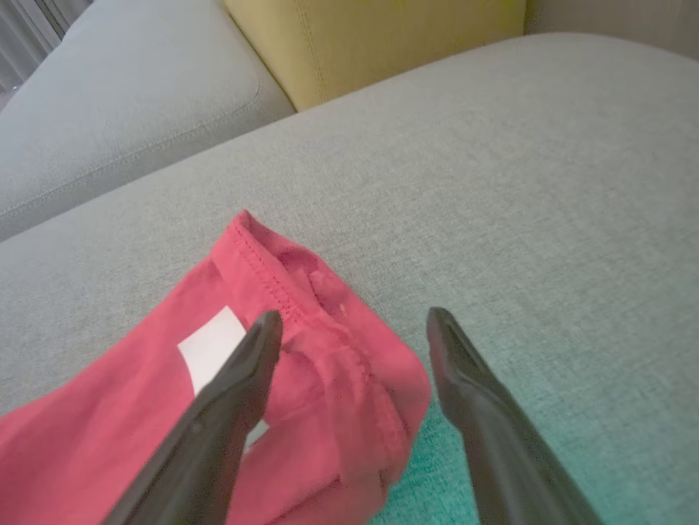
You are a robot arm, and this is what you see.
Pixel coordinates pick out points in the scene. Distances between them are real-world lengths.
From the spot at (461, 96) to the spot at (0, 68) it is 390.7 centimetres.
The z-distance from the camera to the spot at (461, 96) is 27.5 centimetres.
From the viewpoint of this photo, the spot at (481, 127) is 23.8 centimetres away.
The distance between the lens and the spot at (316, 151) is 26.2 centimetres.
